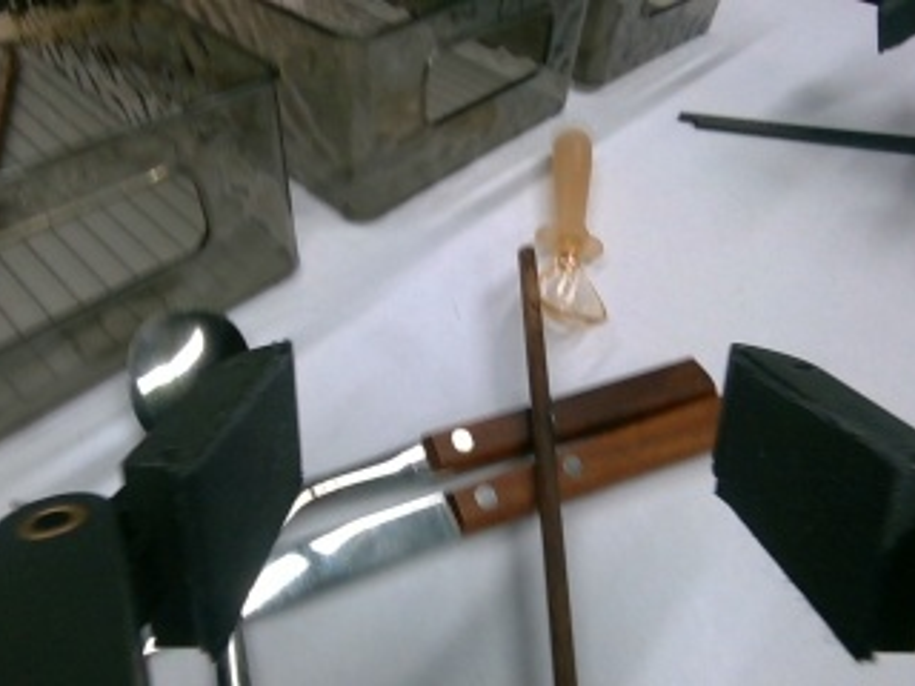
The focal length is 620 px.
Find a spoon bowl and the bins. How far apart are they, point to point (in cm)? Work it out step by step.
Spoon bowl: at (181, 355), depth: about 18.7 cm
Bins: at (64, 244), depth: about 23.4 cm
Difference in the image plane: about 7.8 cm
Depth difference = 23.4 - 18.7 = 4.7 cm
Straight-line distance = sqrt(difference in the image plane^2 + depth difference^2) = sqrt(7.8^2 + 4.7^2) = 9.1 cm
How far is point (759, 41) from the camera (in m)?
0.41
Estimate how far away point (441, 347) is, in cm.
21.8
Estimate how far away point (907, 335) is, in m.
0.24
